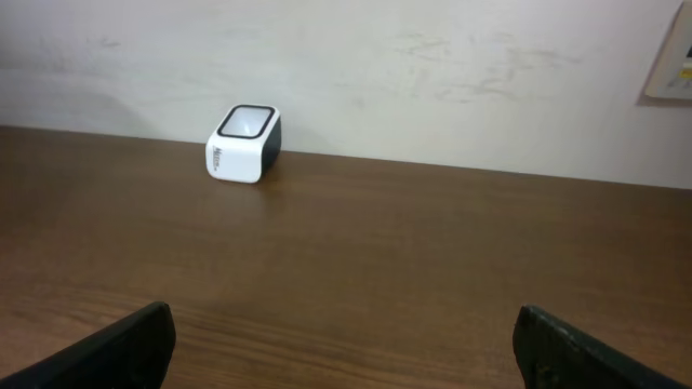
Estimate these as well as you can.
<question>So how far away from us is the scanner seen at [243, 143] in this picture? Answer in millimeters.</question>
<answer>522 millimeters</answer>
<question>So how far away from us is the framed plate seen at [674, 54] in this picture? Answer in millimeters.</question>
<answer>471 millimeters</answer>
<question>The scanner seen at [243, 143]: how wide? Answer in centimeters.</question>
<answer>12.3 centimeters</answer>
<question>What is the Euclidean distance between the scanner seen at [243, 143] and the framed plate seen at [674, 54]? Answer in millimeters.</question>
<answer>608 millimeters</answer>
